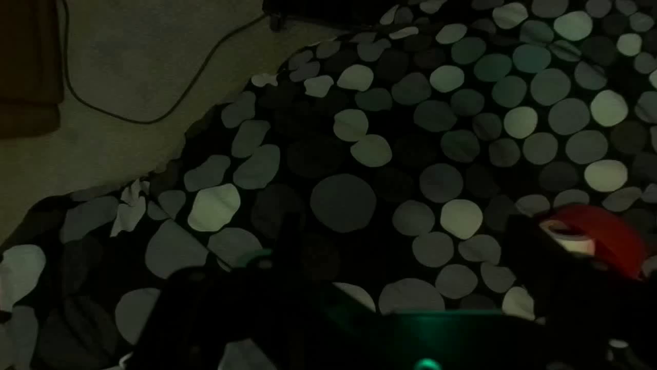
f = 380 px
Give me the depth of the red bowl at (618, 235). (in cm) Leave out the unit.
42.6
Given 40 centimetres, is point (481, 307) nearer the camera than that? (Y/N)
N.
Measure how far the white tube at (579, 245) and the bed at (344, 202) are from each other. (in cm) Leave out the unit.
27.9
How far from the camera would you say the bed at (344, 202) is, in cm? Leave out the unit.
48.7
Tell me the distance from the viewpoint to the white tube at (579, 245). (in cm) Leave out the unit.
43.4
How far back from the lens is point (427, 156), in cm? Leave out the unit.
48.2
